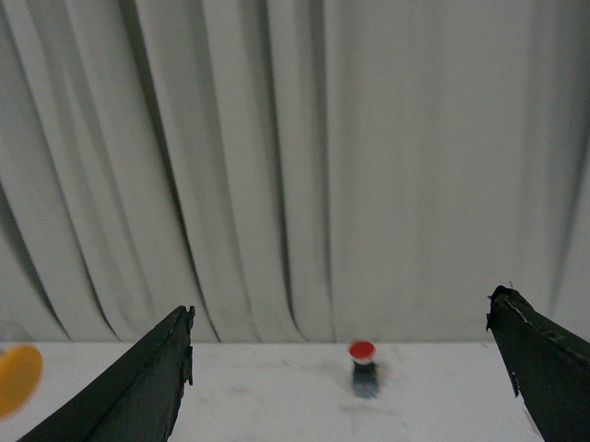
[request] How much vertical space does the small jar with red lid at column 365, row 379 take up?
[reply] 76 millimetres
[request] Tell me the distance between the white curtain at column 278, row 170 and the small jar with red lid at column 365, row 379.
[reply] 331 millimetres
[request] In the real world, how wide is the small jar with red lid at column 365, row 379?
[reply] 35 millimetres
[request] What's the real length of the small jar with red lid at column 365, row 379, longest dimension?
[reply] 84 millimetres
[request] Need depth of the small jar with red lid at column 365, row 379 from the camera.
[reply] 526 millimetres
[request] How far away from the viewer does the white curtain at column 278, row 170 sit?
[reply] 555 millimetres
